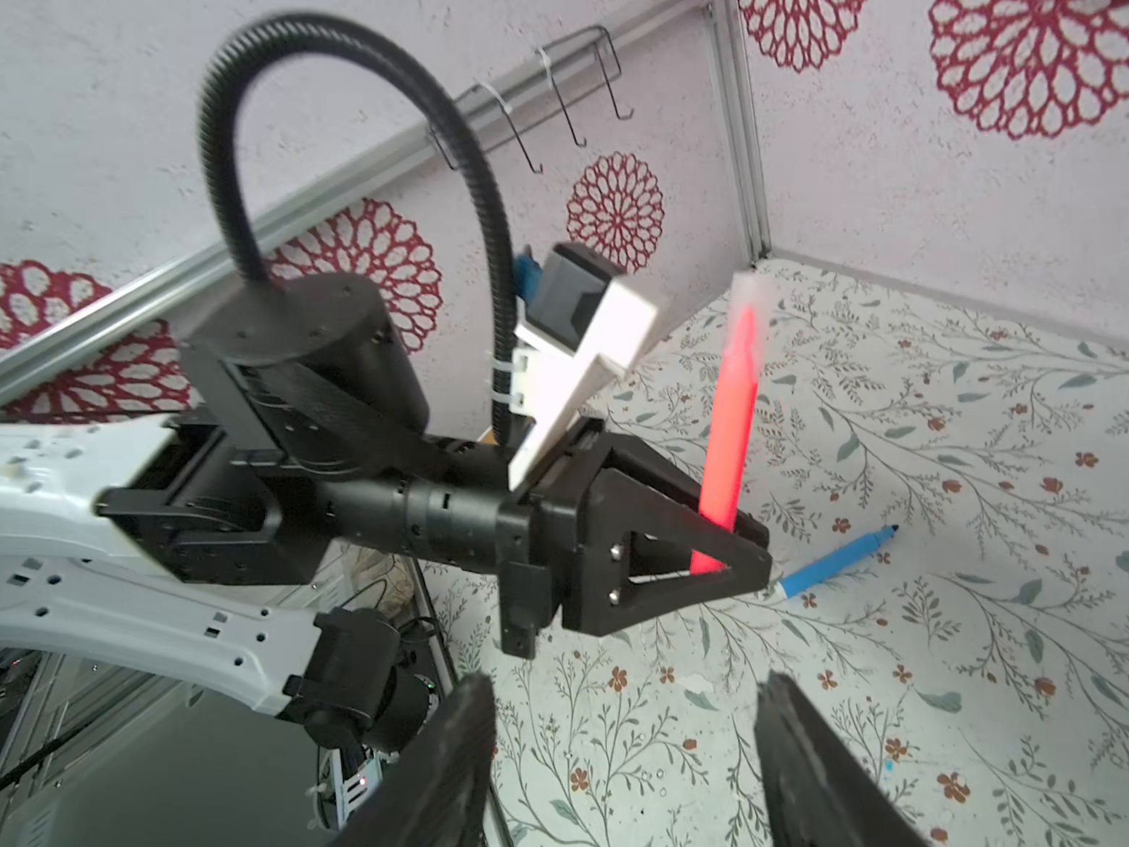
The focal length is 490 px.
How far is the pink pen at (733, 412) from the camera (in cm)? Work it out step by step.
Real size ≈ 9.3 cm
Edges: (716, 524), (756, 274)
Size in pixels = √((756 - 716)² + (524 - 274)²) = 253 px
Depth = focal length × real size / size in pixels = 490 × 9.3 / 253 = 18.0 cm
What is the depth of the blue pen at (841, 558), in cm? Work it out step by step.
Real size ≈ 11.4 cm
Edges: (784, 590), (896, 530)
Size in pixels = √((896 - 784)² + (590 - 530)²) = 127 px
Depth = focal length × real size / size in pixels = 490 × 11.4 / 127 = 44.0 cm
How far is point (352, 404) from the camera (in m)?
0.174
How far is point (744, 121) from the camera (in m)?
0.746
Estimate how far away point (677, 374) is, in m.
0.701
